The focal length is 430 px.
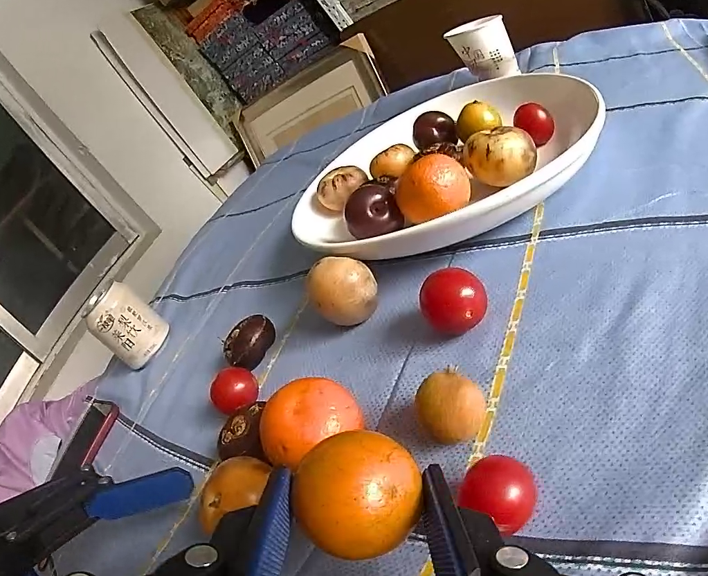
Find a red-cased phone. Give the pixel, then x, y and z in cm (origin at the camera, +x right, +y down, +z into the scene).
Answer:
(97,434), at (-26.5, 13.7, 35.9)

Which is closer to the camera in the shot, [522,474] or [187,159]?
[522,474]

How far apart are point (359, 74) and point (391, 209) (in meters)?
1.22

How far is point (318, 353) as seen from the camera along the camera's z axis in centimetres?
25.3

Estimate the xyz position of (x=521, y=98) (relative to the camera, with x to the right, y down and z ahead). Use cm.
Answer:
(14.7, -17.8, 33.9)

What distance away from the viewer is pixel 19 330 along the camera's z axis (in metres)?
1.05

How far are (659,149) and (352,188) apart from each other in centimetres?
23.3

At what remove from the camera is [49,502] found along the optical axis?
0.16 meters

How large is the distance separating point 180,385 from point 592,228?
324mm

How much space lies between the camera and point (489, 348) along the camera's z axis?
7.25 inches

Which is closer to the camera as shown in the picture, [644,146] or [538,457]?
[538,457]

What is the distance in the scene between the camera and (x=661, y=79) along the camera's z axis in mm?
285

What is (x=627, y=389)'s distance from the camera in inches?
5.20

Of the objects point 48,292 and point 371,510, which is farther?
point 48,292

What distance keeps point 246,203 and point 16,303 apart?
3.463 ft

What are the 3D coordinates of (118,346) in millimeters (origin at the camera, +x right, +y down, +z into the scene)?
(-249, 52, 398)

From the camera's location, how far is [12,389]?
3.287 ft

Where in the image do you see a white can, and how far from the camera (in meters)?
(128, 324), 0.394 meters

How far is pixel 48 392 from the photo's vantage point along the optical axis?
3.327 feet
